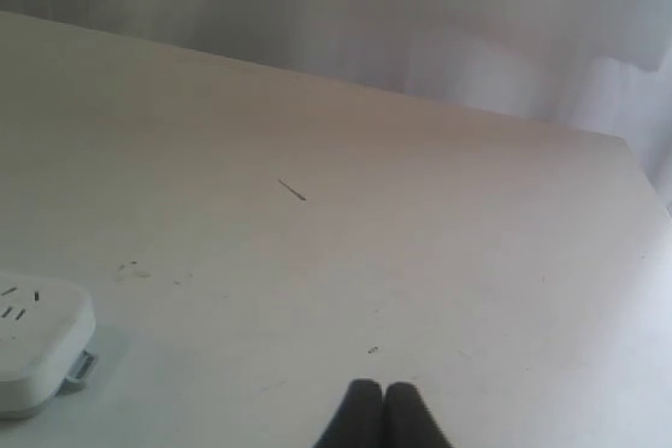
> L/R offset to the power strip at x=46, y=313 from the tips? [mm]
155 to the left
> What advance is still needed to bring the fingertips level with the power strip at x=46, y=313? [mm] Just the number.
153
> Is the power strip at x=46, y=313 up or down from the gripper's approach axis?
down
